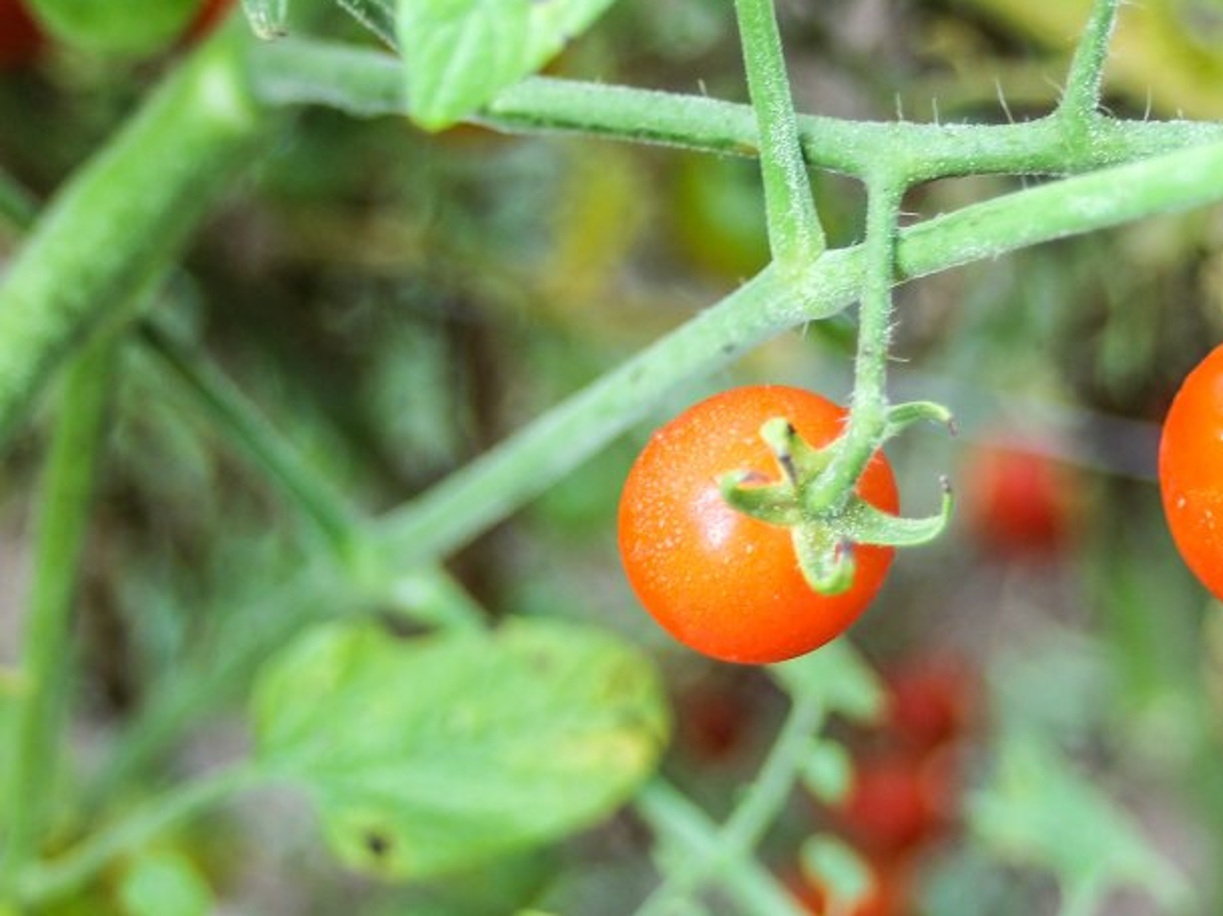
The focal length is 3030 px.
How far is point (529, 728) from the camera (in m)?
0.327
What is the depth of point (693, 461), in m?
0.238
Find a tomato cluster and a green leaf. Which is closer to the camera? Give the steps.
Tomato cluster: at (902, 798), depth ≈ 49.1 cm
Green leaf: at (456, 738), depth ≈ 32.7 cm
Comparison: 32.7 < 49.1
Answer: green leaf
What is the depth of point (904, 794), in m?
0.491
